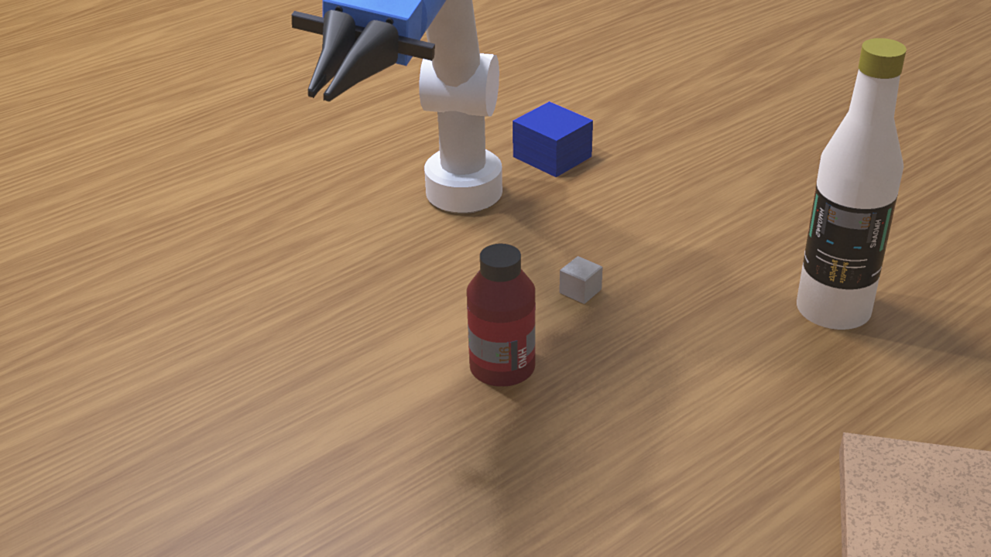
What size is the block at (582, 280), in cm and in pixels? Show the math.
Physical span ≈ 3.8 cm
Opposite edges: (559, 270), (601, 288)
Span in pixels = √((601 − 559)² + (288 − 270)²) = 46 px
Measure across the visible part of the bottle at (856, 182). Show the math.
Physical span ≈ 5.8 cm
Opposite edges: (818, 174), (897, 191)
Span in pixels = √((897 − 818)² + (191 − 174)²) = 81 px
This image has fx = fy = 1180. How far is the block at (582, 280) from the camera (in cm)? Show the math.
Distance from the camera = focal length × physical span ÷ span in pixels = 1180 × 3.8 ÷ 46 = 97.5 cm
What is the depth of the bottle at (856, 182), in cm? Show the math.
Distance from the camera = focal length × physical span ÷ span in pixels = 1180 × 5.8 ÷ 81 = 84.5 cm
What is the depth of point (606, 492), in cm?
80.8
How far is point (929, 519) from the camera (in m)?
0.757
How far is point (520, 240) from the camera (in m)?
1.053
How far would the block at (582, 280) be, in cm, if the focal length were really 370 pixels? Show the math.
Distance from the camera = focal length × physical span ÷ span in pixels = 370 × 3.8 ÷ 46 = 30.6 cm
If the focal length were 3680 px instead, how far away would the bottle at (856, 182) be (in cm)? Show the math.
Distance from the camera = focal length × physical span ÷ span in pixels = 3680 × 5.8 ÷ 81 = 263.5 cm
